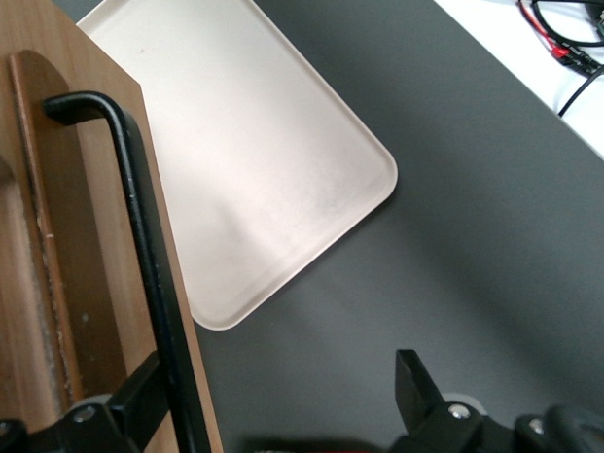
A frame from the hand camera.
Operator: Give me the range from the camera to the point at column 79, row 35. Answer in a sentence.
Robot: The camera sees the point at column 79, row 35 at a depth of 192 millimeters.
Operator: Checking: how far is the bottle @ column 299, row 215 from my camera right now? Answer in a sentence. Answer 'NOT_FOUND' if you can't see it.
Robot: NOT_FOUND
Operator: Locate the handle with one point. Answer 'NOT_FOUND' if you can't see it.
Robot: column 150, row 276
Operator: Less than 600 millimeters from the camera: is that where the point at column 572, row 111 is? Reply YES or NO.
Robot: YES.
